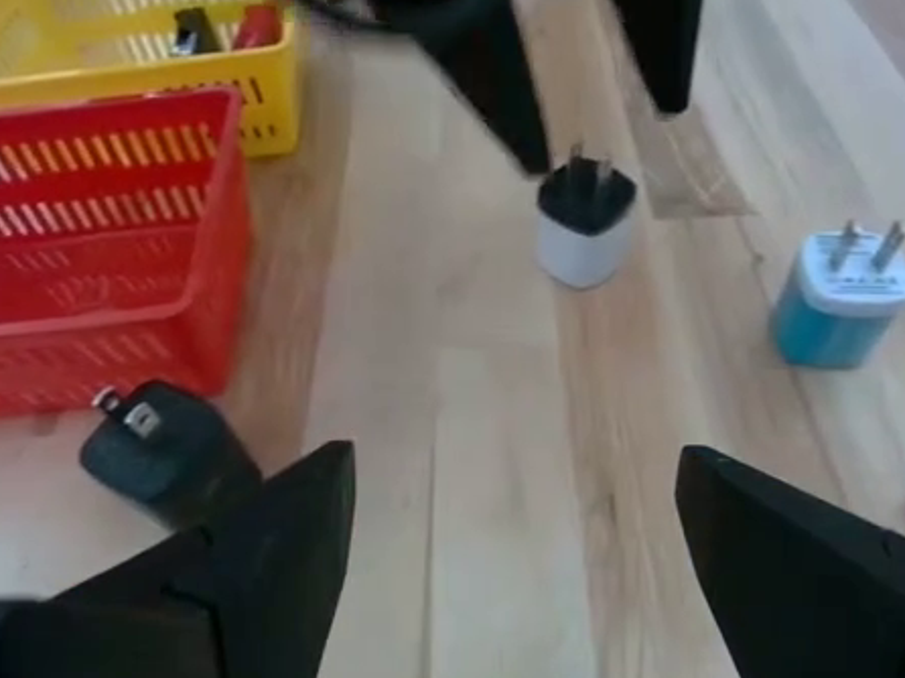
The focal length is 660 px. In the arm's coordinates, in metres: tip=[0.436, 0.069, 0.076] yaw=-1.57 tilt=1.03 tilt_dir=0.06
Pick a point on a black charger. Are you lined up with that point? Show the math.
Black charger: pixel (163, 447)
Going straight down, the gripper lands at: (527, 629)
Gap right in the picture: about -0.094 m
Gap up in the picture: about 0.036 m
Picture right, in the arm's axes = (cos(yaw), sin(yaw)) = (cos(-1.57), sin(-1.57)) = (0.001, -1.000)
Picture up, in the arm's axes = (-sin(yaw), cos(yaw)) = (1.000, 0.001)
Move = gap right * picture right + gap up * picture up = -0.094 * (0.001, -1.000) + 0.036 * (1.000, 0.001) = (0.036, 0.094) m
Goal = tip + move = (0.436, 0.069) + (0.036, 0.094) = (0.472, 0.163) m
Length of the move = sqrt(0.036^2 + 0.094^2) = 0.101 m
Lined up (within 0.02 m)? 0.101 >= 0.02, so no
